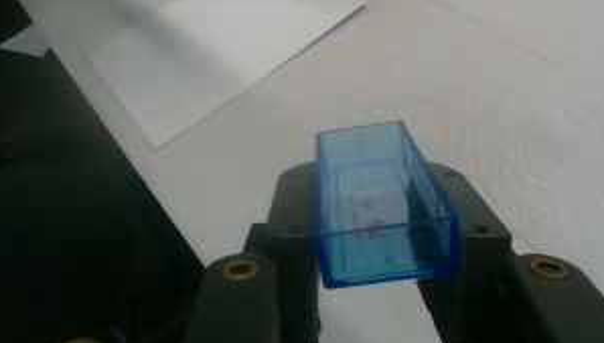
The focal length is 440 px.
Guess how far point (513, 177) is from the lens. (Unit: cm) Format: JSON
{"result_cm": 19.3}
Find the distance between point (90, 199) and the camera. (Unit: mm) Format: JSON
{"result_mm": 254}
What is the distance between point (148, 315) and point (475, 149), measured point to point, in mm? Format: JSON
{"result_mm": 188}
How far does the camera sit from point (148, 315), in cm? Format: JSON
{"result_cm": 23.8}
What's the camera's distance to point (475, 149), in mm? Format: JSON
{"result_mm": 204}
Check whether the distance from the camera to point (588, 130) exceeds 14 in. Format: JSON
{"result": false}
